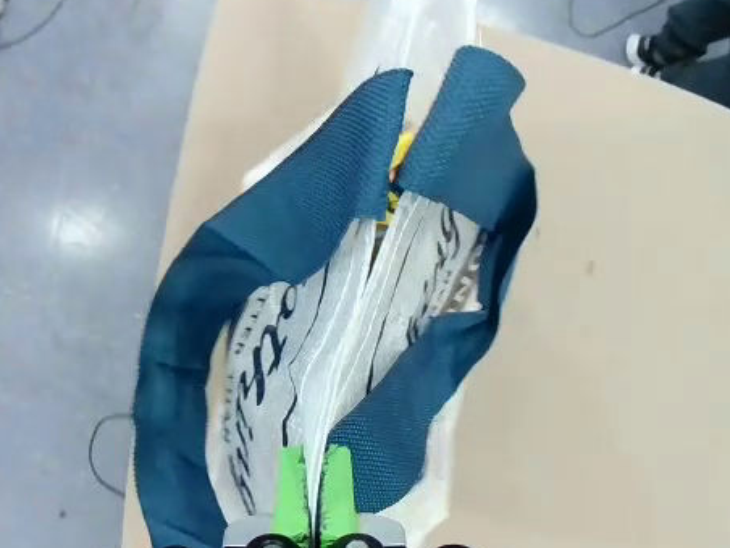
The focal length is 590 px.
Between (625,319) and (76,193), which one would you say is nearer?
(625,319)

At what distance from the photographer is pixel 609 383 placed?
19.87 inches

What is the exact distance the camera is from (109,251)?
1324mm

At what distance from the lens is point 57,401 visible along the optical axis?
134.1 centimetres

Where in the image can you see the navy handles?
[191,346]

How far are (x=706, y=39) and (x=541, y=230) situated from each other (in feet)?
3.338

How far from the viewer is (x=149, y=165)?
1.315 meters

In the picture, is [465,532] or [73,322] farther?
[73,322]

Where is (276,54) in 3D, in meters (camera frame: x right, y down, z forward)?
(-0.074, -0.193, 0.484)

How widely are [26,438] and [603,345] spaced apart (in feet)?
4.767

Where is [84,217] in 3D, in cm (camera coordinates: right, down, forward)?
(-68.3, -14.6, 131.8)

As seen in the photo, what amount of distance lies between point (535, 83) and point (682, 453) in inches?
15.11

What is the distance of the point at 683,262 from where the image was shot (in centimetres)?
50.1

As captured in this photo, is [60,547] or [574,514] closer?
[574,514]

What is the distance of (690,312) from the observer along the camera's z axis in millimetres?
503

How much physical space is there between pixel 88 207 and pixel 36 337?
365mm

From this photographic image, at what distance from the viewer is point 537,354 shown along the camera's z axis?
0.502 meters

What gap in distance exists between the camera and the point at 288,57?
0.484 m
